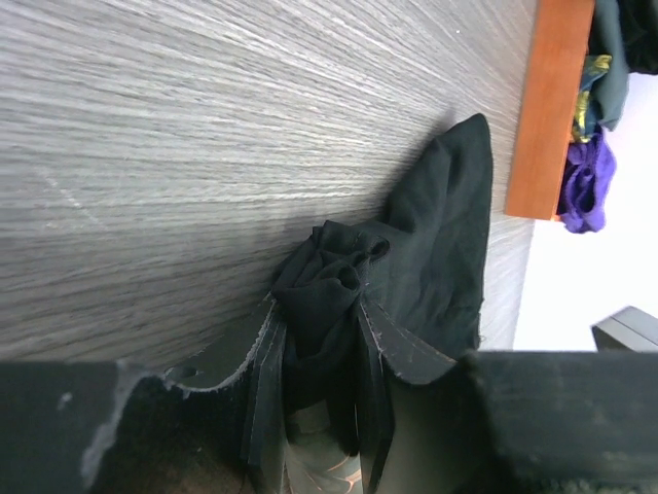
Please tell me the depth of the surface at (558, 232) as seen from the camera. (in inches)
Roughly 24.9 inches.
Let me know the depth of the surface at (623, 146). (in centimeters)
It's about 58.2 centimeters away.
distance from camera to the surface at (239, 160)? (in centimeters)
The surface at (239, 160) sits about 12.6 centimeters away.
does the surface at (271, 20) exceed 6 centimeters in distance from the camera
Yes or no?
Yes.
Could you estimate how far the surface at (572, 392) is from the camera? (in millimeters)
Roughly 33 millimeters.
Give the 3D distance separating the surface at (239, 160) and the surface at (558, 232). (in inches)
Straight line: 25.1 inches.
